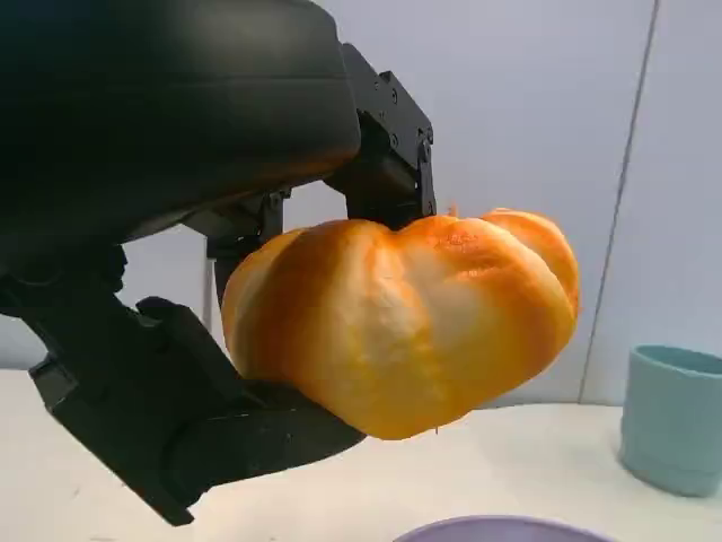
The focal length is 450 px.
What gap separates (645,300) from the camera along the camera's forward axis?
17.07 inches

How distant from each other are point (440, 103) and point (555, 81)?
0.337ft

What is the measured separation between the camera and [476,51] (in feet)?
1.205

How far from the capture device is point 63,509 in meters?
0.275

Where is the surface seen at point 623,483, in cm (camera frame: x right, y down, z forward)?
(20.0, 16.6, 34.3)

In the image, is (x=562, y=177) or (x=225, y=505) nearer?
(x=225, y=505)

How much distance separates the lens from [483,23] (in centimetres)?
36.2

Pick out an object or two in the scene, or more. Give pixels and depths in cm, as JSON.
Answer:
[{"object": "mug", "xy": [671, 419], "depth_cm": 31.9}]

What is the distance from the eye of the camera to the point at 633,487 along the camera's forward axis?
13.37 inches

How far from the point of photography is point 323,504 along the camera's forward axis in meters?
0.300

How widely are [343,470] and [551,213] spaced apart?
0.286 m

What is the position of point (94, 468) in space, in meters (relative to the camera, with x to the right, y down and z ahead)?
(-0.197, 0.142, 0.318)

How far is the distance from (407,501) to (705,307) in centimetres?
36.1

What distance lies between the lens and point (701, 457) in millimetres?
319

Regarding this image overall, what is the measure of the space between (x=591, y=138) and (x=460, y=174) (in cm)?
12.4

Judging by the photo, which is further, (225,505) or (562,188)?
(562,188)

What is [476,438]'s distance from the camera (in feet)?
1.312
